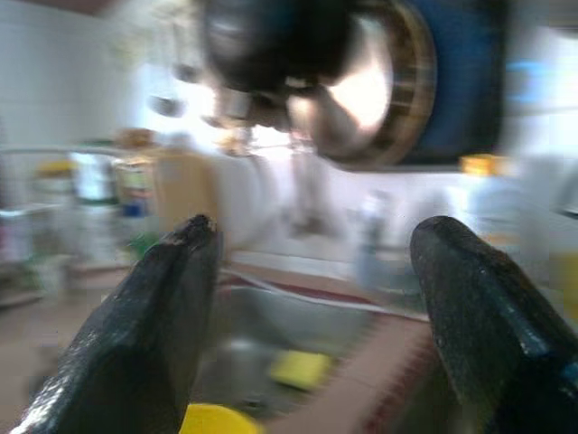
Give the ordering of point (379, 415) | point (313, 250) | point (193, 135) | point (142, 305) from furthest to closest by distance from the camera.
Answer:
point (193, 135)
point (313, 250)
point (379, 415)
point (142, 305)

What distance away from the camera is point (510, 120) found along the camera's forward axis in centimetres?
51.1

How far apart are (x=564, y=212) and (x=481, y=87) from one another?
0.203 meters

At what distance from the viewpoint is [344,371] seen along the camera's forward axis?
0.436 metres

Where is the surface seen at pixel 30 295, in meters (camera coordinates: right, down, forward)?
(-0.628, 0.202, 0.873)

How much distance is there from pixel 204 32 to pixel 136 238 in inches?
16.21

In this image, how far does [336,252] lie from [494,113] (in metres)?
0.377

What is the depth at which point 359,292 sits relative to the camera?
0.638 meters

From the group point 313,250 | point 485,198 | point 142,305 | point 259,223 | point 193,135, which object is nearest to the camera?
point 142,305

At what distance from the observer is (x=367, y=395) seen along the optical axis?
1.270 feet

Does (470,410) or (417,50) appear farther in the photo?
(417,50)

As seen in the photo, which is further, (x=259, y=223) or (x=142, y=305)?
(x=259, y=223)

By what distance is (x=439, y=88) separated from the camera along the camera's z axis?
1.652 ft

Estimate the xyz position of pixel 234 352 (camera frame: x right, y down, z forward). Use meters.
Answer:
(-0.120, 0.307, 0.793)

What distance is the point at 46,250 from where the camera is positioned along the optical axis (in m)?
0.959

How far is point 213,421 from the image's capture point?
292 millimetres

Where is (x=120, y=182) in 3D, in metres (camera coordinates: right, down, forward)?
(-0.407, -0.072, 0.871)

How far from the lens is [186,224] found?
0.288 ft

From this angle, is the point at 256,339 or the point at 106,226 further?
the point at 106,226

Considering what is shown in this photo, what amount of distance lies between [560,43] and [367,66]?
0.242 metres

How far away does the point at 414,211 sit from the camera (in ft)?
2.025

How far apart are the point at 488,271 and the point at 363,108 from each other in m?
0.505

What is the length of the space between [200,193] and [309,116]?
1.215ft
